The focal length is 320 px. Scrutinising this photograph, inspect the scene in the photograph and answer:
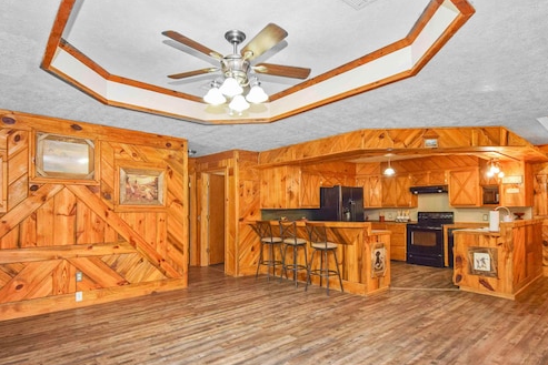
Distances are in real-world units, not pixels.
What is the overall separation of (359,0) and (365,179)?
6.81 metres

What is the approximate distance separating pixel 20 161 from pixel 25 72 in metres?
1.69

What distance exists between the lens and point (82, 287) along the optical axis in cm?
431

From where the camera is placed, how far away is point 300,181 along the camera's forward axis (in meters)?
6.97

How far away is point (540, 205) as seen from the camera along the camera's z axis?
6.67 metres

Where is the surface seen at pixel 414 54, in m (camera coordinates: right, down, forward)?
(1.20, -1.09, 2.90)

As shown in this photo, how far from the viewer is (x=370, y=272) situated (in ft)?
16.3

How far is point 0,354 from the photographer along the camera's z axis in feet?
9.26

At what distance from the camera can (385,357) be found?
2852mm

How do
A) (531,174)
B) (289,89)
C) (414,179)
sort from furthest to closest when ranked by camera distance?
(414,179) → (531,174) → (289,89)

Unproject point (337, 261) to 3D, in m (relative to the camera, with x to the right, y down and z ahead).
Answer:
(1.04, 1.31, 5.26)

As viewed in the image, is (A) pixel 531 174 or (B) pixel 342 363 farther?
(A) pixel 531 174

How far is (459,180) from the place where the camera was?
743cm

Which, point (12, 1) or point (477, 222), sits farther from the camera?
point (477, 222)

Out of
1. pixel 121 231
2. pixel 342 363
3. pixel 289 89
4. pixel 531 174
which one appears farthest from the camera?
pixel 531 174

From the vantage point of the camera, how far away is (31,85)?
3131 mm

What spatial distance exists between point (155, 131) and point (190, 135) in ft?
1.84

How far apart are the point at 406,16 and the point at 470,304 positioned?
394 centimetres

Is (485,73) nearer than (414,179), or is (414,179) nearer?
(485,73)

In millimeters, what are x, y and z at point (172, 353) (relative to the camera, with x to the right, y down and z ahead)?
(-953, 1615, 2893)

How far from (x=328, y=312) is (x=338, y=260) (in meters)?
1.37

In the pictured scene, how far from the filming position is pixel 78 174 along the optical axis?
4407 mm

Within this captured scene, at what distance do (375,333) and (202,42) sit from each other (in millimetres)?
3376
